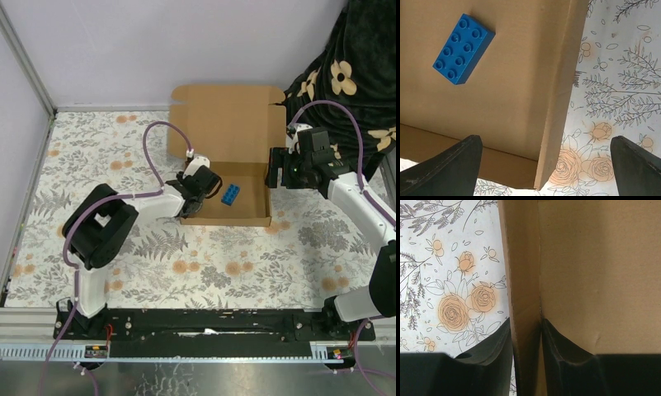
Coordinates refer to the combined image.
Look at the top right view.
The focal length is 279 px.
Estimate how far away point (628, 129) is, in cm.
27.1
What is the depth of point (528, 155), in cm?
29.7
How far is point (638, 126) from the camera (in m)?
0.27
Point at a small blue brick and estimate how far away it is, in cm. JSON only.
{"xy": [463, 47], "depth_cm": 27.2}
